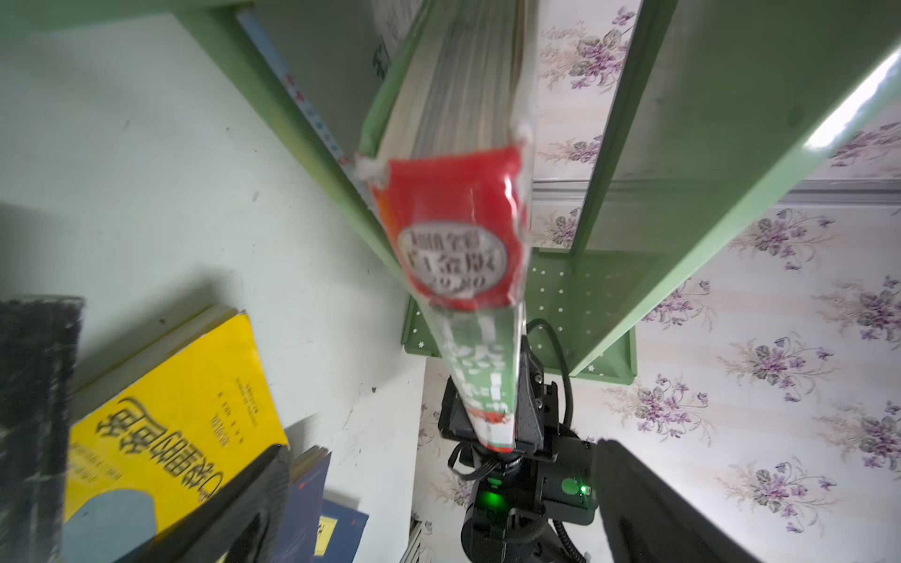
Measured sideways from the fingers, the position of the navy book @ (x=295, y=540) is 5.1in left.
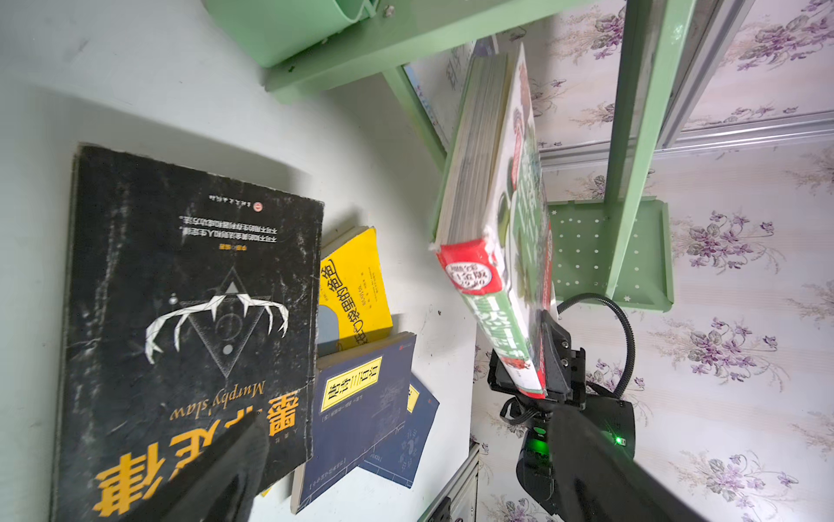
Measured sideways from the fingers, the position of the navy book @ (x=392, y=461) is 1.1in left.
